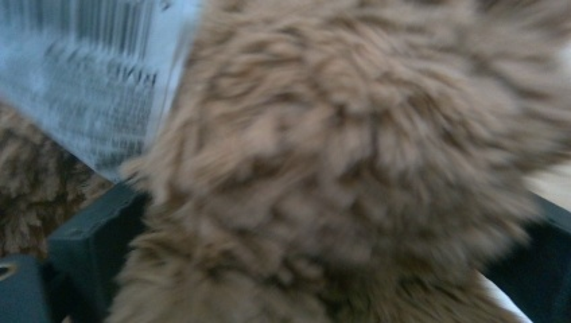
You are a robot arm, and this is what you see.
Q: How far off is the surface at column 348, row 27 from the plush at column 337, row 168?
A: 0.034 metres.
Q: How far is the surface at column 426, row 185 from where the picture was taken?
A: 0.066 metres.
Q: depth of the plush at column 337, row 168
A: 0.066 metres.
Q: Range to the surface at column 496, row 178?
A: 0.066 metres.
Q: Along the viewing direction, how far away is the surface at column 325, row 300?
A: 0.071 metres.
